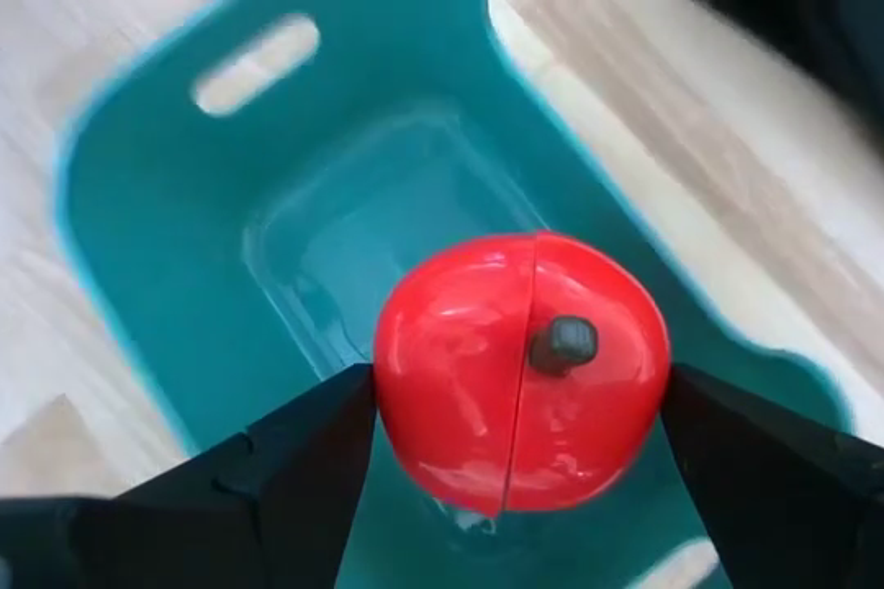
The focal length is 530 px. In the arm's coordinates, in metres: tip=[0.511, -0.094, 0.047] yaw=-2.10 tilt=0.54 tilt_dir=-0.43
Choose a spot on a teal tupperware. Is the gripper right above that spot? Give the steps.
Teal tupperware: at (251, 220)
Going straight down, the gripper lands at: (524, 391)
Offset right in the picture ≈ -0.081 m
Offset up in the picture ≈ 0.053 m
Picture right, in the arm's axes = (cos(yaw), sin(yaw)) = (cos(-2.10), sin(-2.10)) = (-0.505, -0.863)
Picture up, in the arm's axes = (-sin(yaw), cos(yaw)) = (0.863, -0.505)
Move = offset right × picture right + offset up × picture up = -0.081 × (-0.505, -0.863) + 0.053 × (0.863, -0.505) = (0.087, 0.043) m
Target = tip + move = (0.511, -0.094) + (0.087, 0.043) = (0.598, -0.051) m
Length of the move = √(0.087² + 0.043²) = 0.097 m
Lined up (within 0.02 m)? 0.097 ≥ 0.02, so no
